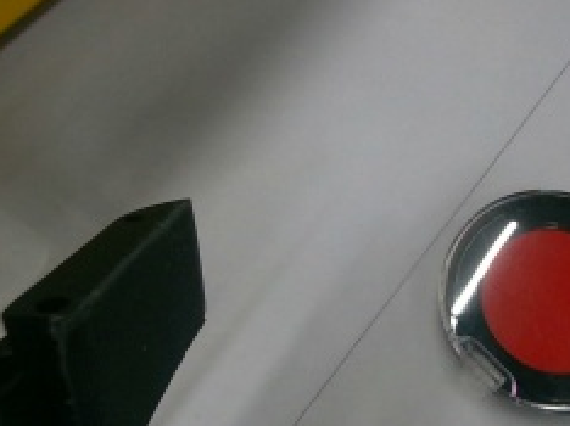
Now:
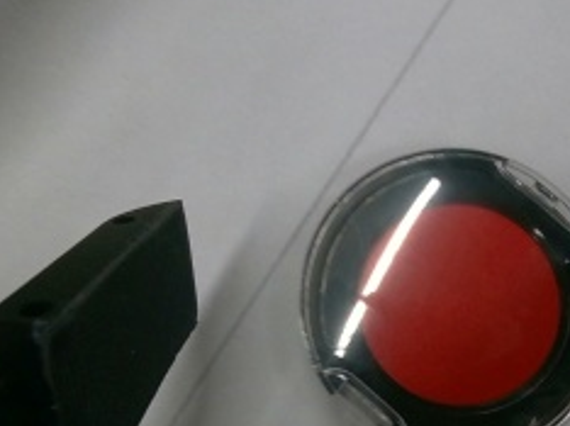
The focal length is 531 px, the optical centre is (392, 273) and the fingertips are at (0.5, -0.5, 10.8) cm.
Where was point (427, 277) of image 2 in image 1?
[530, 280]
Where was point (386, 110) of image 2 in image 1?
[500, 162]
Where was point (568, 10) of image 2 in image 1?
out of view
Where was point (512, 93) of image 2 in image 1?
out of view
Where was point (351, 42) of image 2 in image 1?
[477, 112]
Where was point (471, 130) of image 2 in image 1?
[565, 180]
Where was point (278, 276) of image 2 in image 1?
[420, 271]
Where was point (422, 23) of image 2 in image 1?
[529, 102]
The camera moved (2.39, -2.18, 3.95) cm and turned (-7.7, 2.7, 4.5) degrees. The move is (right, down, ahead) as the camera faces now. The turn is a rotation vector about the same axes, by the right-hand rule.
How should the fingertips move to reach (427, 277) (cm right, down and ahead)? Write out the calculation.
Same point in image 1: (530, 280)
Lens distortion: small
Corrected for the turn = (530, 280) rotated by (7.7, -2.7, -4.5) degrees = (502, 199)
Disparity in y = 199 - 277 = -78 px
Pixels from centre = 199 - 273 = -74 px
Depth = (focal length × move down - pixels from centre × move ahead) / disparity = (531 × (-2.18) - (-74) × 3.95) / (-78) = (-1157.58 - (-292.3)) / (-78) = -865.28 / (-78) = 11.1 cm
Right of the camera = (x - centre x) × depth / focal length = (427 - 392) × 11.1 / 531 = 0.7 cm
Down from the camera = (y - centre y) × depth / focal length = (277 - 273) × 11.1 / 531 = 0.1 cm
From the fingertips = (right, down, depth) - fingertips = (0.7, 0.1, 11.1) - (0.5, -0.5, 10.8) = (0.2, 0.6, 0.3) cm
If I closed now, would that point be between the fingertips? yes
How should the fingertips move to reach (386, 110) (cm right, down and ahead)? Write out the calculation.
Same point in image 1: (500, 162)
Lens distortion: small
Corrected for the turn = (500, 162) rotated by (7.7, -2.7, -4.5) degrees = (466, 79)
Disparity in x = 466 - 386 = 80 px
Pixels from centre = 466 - 392 = 74 px
Depth = (focal length × move right - pixels from centre × move ahead) / disparity = (531 × 2.39 - 74 × 3.95) / 80 = (1269.09 - 292.3) / 80 = 976.79 / 80 = 12.2 cm
Right of the camera = (x - centre x) × depth / focal length = (386 - 392) × 12.2 / 531 = -0.1 cm
Down from the camera = (y - centre y) × depth / focal length = (110 - 273) × 12.2 / 531 = -3.7 cm
From the fingertips = (right, down, depth) - fingertips = (-0.1, -3.7, 12.2) - (0.5, -0.5, 10.8) = (-0.6, -3.2, 1.4) cm
If I closed now, would that point be between the fingertips? no
